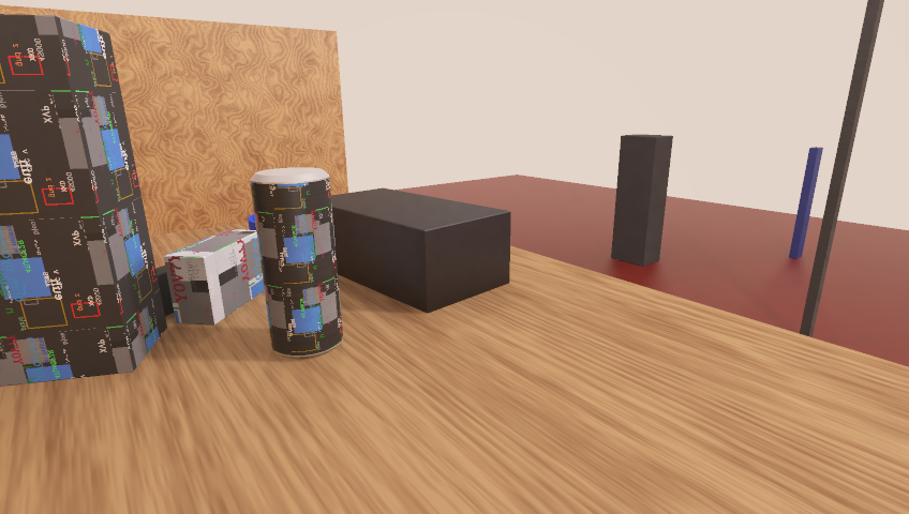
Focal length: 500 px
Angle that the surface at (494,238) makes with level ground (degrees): 90
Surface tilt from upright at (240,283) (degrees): 0
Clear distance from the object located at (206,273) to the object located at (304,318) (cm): 7
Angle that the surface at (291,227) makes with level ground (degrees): 90
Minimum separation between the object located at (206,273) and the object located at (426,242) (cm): 7
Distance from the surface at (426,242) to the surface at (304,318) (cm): 12
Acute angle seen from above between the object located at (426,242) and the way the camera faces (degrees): 43
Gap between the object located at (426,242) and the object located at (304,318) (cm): 8
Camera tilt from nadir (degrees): 73
